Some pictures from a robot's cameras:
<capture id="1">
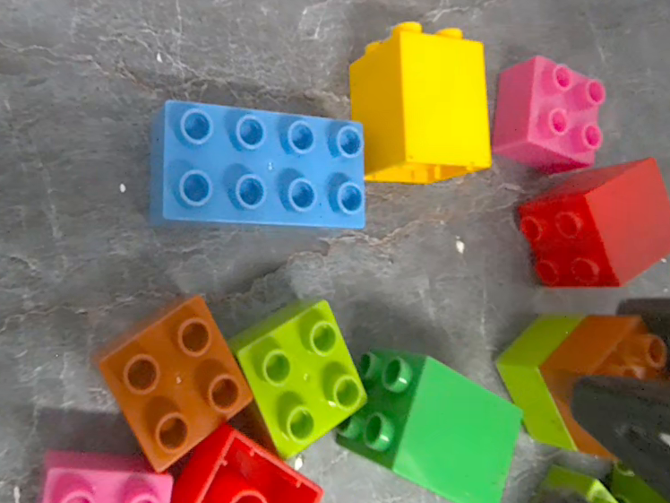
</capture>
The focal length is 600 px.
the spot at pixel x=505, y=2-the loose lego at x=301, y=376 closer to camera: the loose lego at x=301, y=376
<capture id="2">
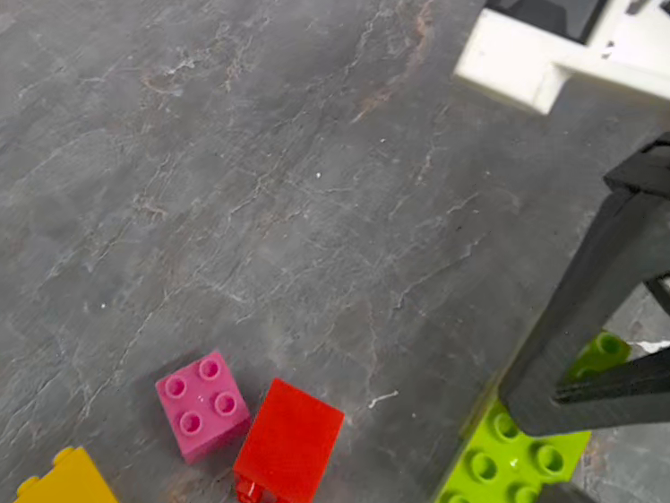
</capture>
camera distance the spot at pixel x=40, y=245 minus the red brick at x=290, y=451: 6 cm
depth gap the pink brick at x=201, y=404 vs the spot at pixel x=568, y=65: 8 cm
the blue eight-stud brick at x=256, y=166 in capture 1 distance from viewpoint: 17 cm
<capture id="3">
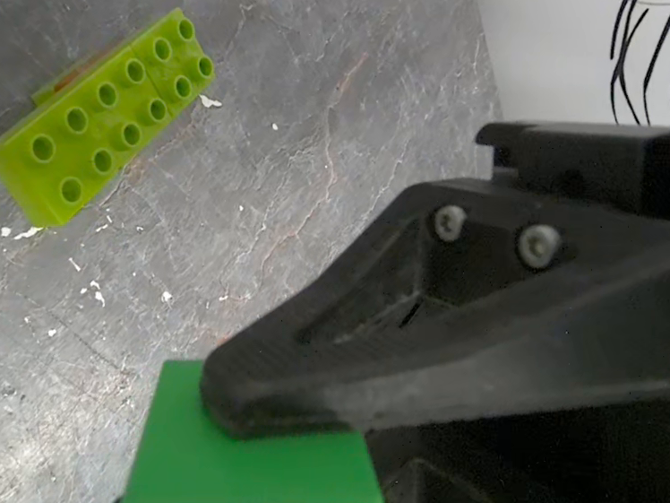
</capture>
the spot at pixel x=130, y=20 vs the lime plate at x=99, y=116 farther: the spot at pixel x=130, y=20
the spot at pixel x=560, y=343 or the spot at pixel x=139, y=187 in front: the spot at pixel x=560, y=343
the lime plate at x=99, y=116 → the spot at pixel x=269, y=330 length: 14 cm
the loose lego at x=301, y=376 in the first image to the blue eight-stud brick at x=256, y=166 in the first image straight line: 6 cm
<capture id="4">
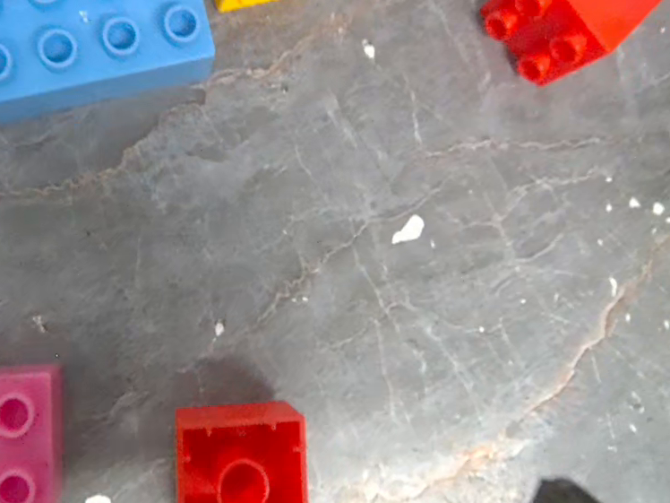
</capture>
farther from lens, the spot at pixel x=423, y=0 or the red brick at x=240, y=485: the spot at pixel x=423, y=0
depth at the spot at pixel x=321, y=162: 18 cm
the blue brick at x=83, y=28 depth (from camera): 14 cm
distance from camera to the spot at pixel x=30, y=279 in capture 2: 30 cm
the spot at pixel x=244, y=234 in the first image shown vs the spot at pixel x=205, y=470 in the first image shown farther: the spot at pixel x=244, y=234 in the first image shown
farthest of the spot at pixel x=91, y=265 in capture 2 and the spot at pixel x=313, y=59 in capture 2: the spot at pixel x=313, y=59 in capture 2
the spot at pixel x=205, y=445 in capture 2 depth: 26 cm
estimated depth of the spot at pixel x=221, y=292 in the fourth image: 17 cm
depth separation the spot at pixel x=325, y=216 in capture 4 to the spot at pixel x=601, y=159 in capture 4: 3 cm
